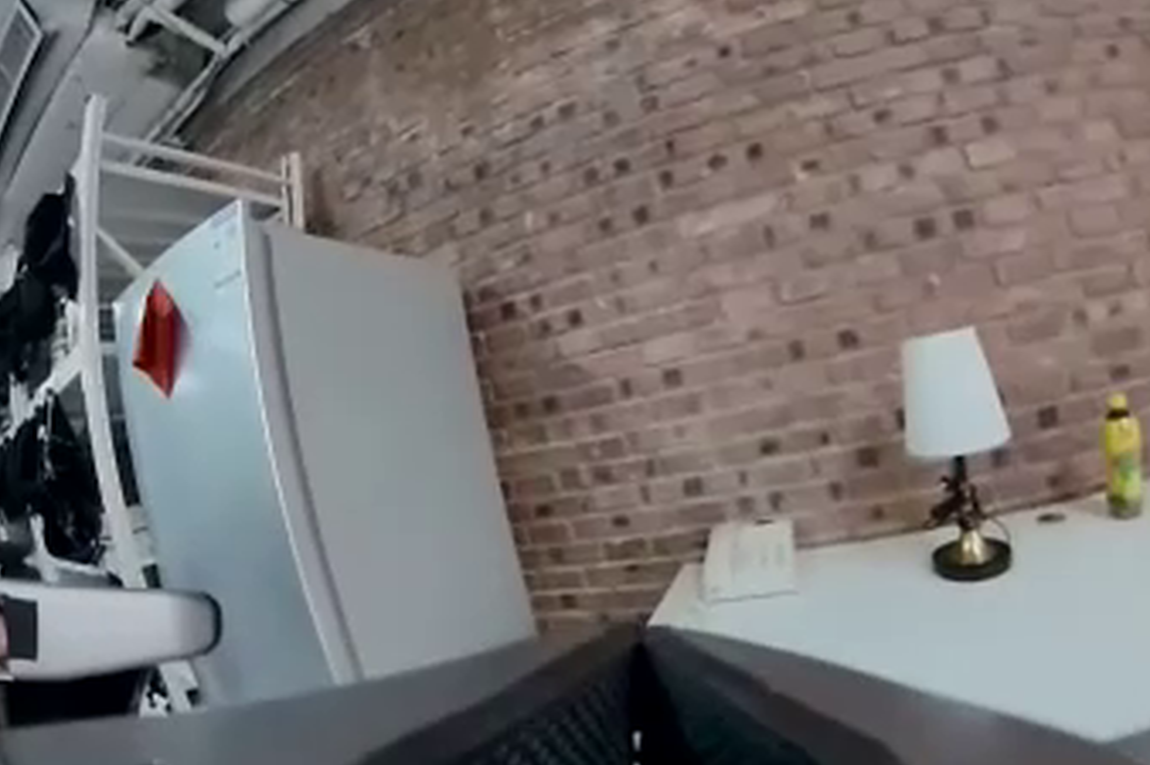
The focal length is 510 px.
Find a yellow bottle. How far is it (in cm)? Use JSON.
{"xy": [1124, 433], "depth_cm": 66.1}
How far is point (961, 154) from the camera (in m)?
0.870
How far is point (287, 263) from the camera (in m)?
0.667
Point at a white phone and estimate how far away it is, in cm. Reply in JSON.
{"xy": [753, 555], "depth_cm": 90.2}
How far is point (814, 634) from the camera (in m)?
0.678
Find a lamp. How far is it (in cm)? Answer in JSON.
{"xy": [950, 392], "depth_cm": 67.2}
